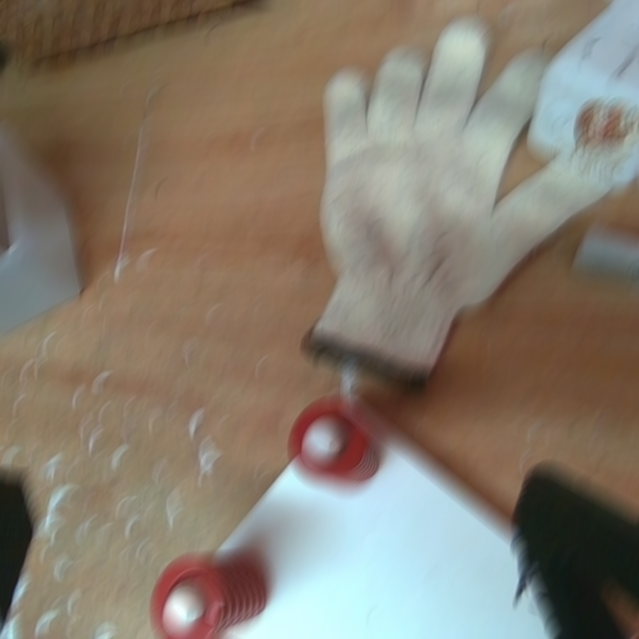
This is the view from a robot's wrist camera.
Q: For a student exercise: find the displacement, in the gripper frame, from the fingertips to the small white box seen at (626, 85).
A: It needs 5.7 inches right, 2.5 inches up and 6.6 inches forward.
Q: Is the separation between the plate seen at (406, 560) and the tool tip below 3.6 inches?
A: No
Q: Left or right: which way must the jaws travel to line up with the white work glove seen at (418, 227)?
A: Right, as far as I can tell.
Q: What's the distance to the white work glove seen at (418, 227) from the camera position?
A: About 11.0 inches.
